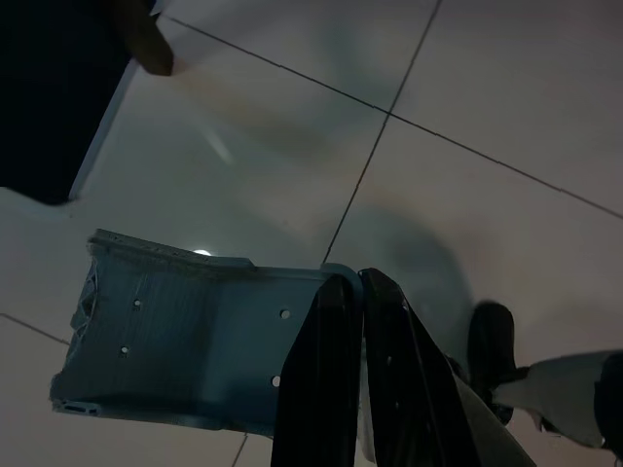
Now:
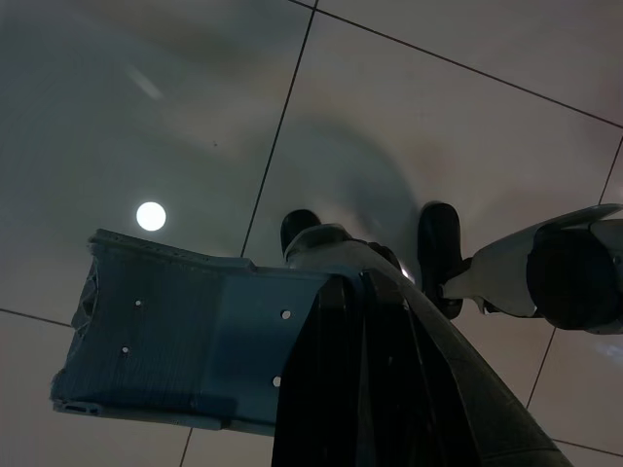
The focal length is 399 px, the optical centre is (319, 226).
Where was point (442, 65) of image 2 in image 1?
[505, 172]
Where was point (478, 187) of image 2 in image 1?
[535, 291]
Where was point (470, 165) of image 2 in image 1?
[528, 269]
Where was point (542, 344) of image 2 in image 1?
out of view
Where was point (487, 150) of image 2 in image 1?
[546, 256]
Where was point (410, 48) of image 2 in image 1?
[475, 153]
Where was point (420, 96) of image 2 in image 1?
[481, 198]
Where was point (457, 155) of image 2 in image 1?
[514, 257]
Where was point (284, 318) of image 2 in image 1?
moved
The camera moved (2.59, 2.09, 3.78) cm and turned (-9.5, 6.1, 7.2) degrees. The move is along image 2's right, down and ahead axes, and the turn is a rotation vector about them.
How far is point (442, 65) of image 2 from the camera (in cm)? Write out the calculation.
Match in image 1: (505, 172)
Lens distortion: small
With the camera's turn undone = (505, 172) rotated by (9.5, -6.1, -7.2) degrees = (450, 86)
Disparity in y = 86 - 65 = 21 px
Pixels from centre = 86 - 226 = -140 px
Depth = (focal length * move down - pixels from centre * move ahead) / disparity = (399 * 2.09 - (-140) * 3.78) / 21 = (833.91 - (-529.2)) / 21 = 1363.11 / 21 = 64.9 cm
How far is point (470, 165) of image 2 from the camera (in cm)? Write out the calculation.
Match in image 1: (528, 269)
Lens distortion: small
With the camera's turn undone = (528, 269) rotated by (9.5, -6.1, -7.2) degrees = (476, 180)
Disparity in y = 180 - 165 = 15 px
Pixels from centre = 180 - 226 = -46 px
Depth = (focal length * move down - pixels from centre * move ahead) / disparity = (399 * 2.09 - (-46) * 3.78) / 15 = (833.91 - (-173.88)) / 15 = 1007.79 / 15 = 67.2 cm
